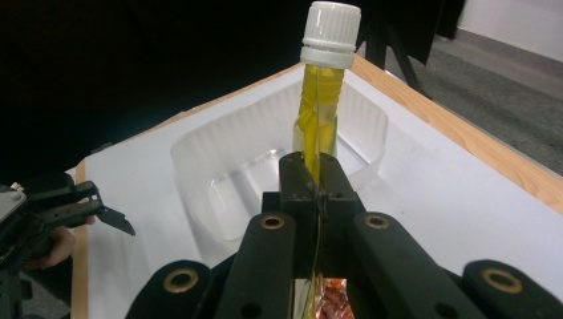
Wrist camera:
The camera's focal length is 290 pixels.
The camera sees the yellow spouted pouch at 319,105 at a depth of 0.111 metres.
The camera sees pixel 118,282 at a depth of 0.342 metres.
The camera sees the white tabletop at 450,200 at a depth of 0.338 metres.
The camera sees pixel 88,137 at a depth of 1.224 metres.
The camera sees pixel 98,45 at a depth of 1.043 metres.
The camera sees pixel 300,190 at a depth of 0.084 metres.
